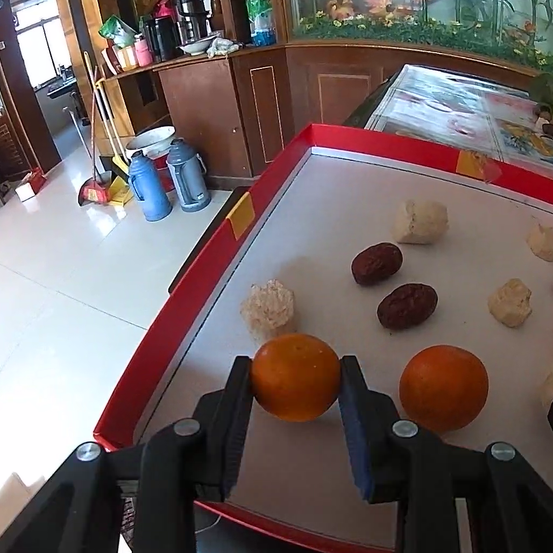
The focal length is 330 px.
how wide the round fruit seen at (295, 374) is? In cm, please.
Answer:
2.9 centimeters
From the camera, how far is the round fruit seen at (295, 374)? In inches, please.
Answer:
4.0 inches
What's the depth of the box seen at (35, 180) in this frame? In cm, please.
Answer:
212.7 centimeters
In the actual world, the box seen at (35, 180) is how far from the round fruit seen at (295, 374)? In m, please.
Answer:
3.165 meters
